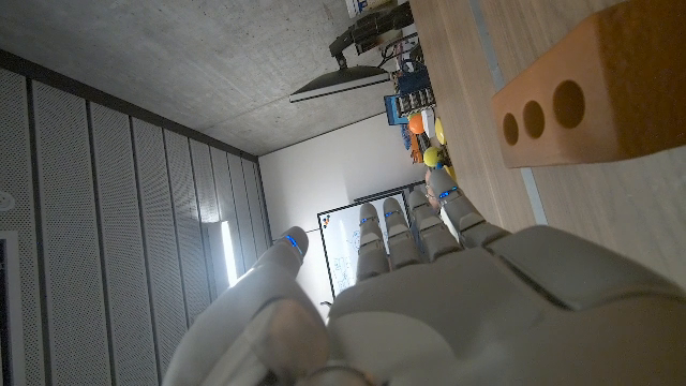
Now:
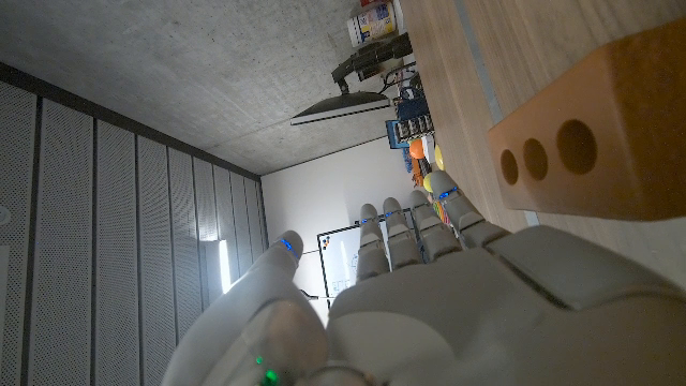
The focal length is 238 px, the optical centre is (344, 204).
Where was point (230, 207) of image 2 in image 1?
[230, 189]
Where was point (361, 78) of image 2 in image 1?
[359, 52]
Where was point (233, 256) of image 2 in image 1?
[235, 237]
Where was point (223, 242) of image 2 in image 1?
[225, 223]
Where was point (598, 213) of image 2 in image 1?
[584, 160]
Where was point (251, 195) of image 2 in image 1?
[249, 176]
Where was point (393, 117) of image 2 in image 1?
[392, 92]
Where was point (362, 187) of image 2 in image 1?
[361, 165]
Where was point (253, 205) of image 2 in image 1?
[252, 186]
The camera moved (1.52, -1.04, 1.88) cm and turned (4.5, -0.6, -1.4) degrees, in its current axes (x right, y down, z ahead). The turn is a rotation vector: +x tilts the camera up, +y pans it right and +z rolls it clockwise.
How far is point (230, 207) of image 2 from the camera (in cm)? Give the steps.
Same point in image 1: (230, 189)
Lens distortion: small
Corrected for the turn = (230, 189) rotated by (-4.5, 0.6, 1.4) degrees = (233, 205)
Shift in x = 233 - 230 = 3 px, too small to triangulate
Estimated depth ~ 210.7 cm
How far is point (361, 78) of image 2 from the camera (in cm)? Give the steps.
Same point in image 1: (359, 52)
Lens distortion: small, but non-square pixels can throw off triangulation
Estimated depth ~ 112.7 cm
